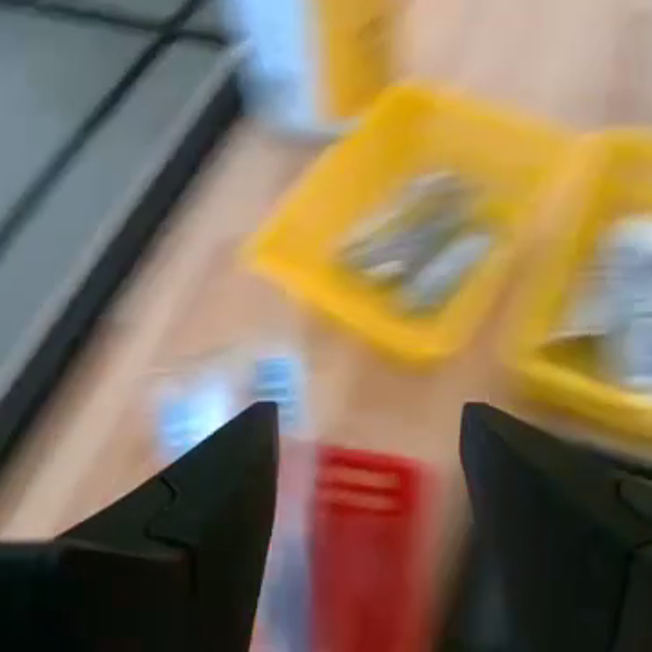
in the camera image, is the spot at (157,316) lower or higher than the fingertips Higher.
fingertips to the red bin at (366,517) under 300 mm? Yes.
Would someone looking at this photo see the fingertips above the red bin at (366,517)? Yes.
